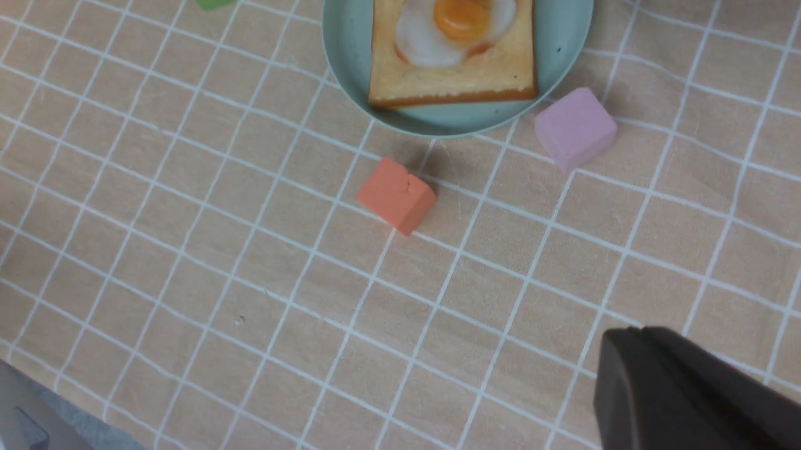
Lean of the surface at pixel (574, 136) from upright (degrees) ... 88°
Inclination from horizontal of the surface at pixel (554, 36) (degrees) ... 12°
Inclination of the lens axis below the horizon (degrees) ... 72°
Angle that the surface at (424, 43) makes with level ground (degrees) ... 3°
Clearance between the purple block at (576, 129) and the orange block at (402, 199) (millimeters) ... 74 mm
